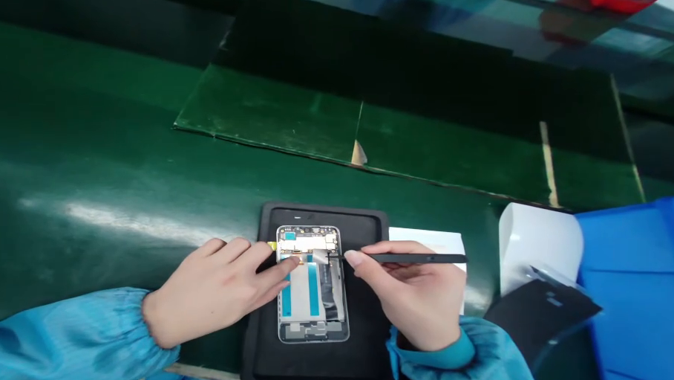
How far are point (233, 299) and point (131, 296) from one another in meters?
0.09

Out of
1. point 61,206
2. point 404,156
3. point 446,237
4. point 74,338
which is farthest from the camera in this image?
point 404,156

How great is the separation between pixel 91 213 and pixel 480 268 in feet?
1.66

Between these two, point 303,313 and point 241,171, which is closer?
point 303,313

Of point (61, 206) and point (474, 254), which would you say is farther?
point (474, 254)

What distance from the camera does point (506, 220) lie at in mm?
400

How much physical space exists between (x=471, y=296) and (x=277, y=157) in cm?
34.6

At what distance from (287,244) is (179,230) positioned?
5.11 inches

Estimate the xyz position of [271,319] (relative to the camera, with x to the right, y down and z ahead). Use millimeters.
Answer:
(-64, 180, 219)

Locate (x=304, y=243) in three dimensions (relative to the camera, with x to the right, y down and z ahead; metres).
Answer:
(-0.036, 0.082, 0.266)

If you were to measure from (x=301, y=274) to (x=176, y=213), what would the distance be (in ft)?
0.58

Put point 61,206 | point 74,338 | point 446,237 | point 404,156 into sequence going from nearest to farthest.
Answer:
1. point 74,338
2. point 61,206
3. point 446,237
4. point 404,156

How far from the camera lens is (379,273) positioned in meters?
0.22

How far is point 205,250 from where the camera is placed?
0.19 m

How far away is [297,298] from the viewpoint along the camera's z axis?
24.0 centimetres

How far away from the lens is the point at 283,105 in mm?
354

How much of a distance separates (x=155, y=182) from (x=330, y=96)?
30.6 cm

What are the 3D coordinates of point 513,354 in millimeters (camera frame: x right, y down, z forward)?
(151, 193, 237)

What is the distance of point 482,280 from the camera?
36.0cm

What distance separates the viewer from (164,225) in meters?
0.23

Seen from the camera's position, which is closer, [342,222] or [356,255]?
[356,255]

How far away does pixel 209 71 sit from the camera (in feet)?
1.10

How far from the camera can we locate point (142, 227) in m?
0.22
